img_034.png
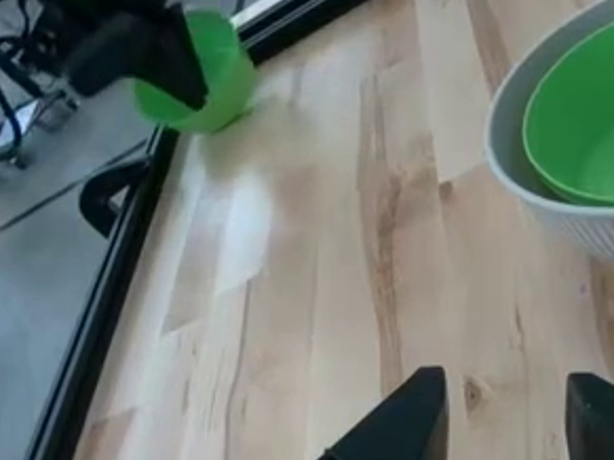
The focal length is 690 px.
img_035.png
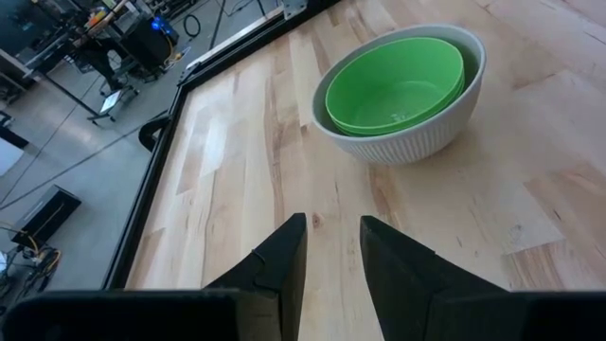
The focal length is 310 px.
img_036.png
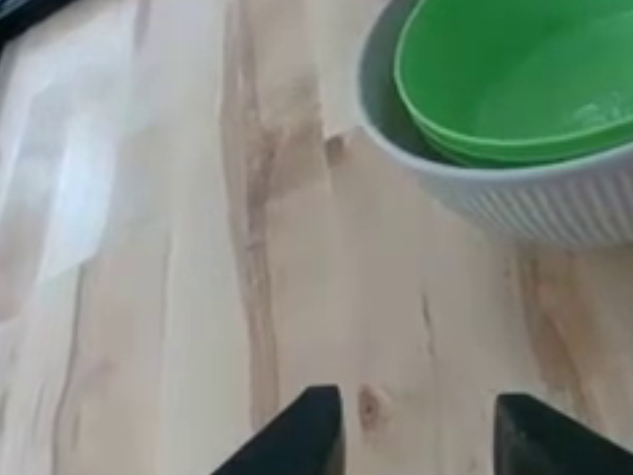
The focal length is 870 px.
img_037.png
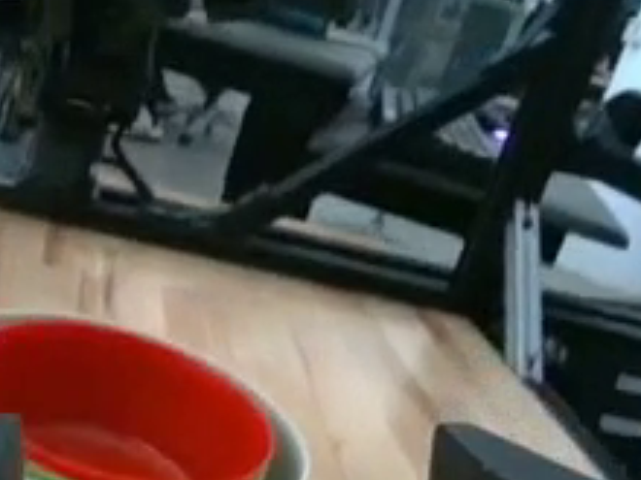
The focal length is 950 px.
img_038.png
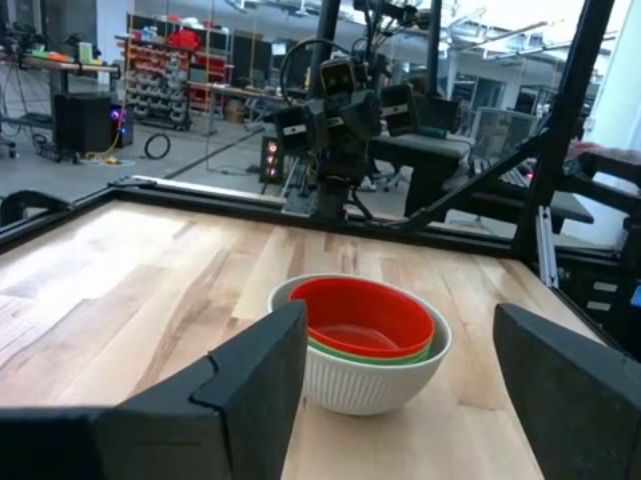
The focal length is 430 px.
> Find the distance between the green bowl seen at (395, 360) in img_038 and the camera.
29.2 cm
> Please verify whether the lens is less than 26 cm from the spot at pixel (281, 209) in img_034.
no
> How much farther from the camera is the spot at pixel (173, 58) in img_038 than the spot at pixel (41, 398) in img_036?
358.6 cm
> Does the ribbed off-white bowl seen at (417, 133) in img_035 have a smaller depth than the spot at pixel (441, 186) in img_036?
yes
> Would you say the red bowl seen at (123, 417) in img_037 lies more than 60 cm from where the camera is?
no
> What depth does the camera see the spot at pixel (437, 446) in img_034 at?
8.3 cm
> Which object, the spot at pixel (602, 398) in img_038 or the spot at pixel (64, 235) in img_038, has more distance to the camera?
the spot at pixel (64, 235) in img_038
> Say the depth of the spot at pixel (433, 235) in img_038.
72.6 cm
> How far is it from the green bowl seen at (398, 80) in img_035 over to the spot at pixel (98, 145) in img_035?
346.2 cm
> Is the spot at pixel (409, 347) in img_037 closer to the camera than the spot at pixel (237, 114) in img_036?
no
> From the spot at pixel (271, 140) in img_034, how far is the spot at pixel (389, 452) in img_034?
56.6 cm
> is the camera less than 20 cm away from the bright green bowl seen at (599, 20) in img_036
no
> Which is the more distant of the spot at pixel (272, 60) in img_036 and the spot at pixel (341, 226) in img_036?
the spot at pixel (272, 60) in img_036
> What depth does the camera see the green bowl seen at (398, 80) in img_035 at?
31.9 cm
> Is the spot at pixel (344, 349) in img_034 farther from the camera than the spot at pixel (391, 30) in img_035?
no
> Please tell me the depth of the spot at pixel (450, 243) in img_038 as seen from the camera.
71.8 cm
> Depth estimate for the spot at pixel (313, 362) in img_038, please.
28.8 cm
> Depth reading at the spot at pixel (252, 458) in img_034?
35.5 cm
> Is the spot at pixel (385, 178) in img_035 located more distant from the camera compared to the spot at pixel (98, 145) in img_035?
no
